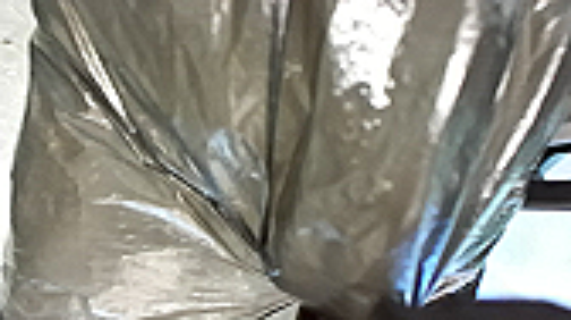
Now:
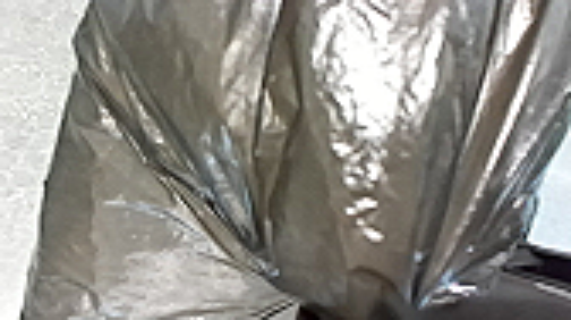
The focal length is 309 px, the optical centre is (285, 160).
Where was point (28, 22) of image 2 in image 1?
out of view
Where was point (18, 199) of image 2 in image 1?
out of view
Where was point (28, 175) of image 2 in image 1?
out of view
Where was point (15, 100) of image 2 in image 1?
out of view
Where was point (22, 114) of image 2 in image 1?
out of view
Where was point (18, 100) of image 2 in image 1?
out of view
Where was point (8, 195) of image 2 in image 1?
out of view
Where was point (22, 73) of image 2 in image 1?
out of view
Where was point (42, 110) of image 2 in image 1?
out of view
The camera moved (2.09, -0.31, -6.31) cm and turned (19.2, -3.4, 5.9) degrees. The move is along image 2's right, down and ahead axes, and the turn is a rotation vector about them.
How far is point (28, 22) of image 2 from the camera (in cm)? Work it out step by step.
Match in image 1: out of view, so can't triangulate
Estimated depth ≈ 60.9 cm
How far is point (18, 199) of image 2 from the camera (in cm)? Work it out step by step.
Match in image 1: out of view, so can't triangulate
Estimated depth ≈ 59.9 cm
